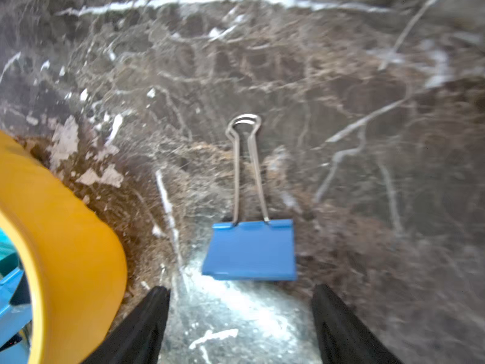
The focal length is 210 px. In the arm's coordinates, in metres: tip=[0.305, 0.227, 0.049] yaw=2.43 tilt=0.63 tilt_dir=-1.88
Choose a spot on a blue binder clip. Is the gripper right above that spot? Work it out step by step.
Blue binder clip: pixel (249, 250)
Where the gripper would land: (254, 273)
Error right in the picture ~ 0.001 m
Error up in the picture ~ 0.017 m
Picture right, in the arm's axes = (cos(yaw), sin(yaw)) = (cos(2.43), sin(2.43)) = (-0.757, 0.653)
Picture up, in the arm's axes = (-sin(yaw), cos(yaw)) = (-0.653, -0.757)
Move = error right * picture right + error up * picture up = 0.001 * (-0.757, 0.653) + 0.017 * (-0.653, -0.757) = (-0.012, -0.012) m
Target = tip + move = (0.305, 0.227) + (-0.012, -0.012) = (0.293, 0.215) m
Distance to move = sqrt((-0.012)**2 + (-0.012)**2) = 0.017 m
Lined up (within 0.02 m)? 0.017 < 0.02, so yes
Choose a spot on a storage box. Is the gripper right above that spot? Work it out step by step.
Storage box: pixel (73, 238)
Where the gripper would land: (254, 273)
Error right in the picture ~ -0.101 m
Error up in the picture ~ 0.021 m
Picture right, in the arm's axes = (cos(yaw), sin(yaw)) = (cos(2.43), sin(2.43)) = (-0.757, 0.653)
Picture up, in the arm's axes = (-sin(yaw), cos(yaw)) = (-0.653, -0.757)
Move = error right * picture right + error up * picture up = -0.101 * (-0.757, 0.653) + 0.021 * (-0.653, -0.757) = (0.063, -0.082) m
Target = tip + move = (0.305, 0.227) + (0.063, -0.082) = (0.368, 0.145) m
Distance to move = sqrt(0.063**2 + (-0.082)**2) = 0.103 m
Lined up (within 0.02 m)? 0.103 >= 0.02, so no
